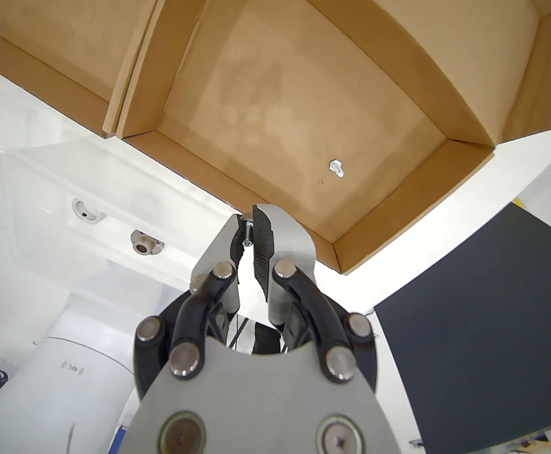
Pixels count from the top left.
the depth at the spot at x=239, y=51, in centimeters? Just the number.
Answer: 21.1
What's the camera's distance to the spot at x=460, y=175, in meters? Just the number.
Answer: 0.200
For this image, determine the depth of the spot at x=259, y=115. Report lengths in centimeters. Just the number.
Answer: 24.3
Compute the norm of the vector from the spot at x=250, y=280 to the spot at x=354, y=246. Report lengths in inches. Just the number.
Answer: 8.1
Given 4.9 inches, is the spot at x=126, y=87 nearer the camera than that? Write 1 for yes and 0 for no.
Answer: 0
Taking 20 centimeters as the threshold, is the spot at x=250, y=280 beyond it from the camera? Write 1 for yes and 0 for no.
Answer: 1
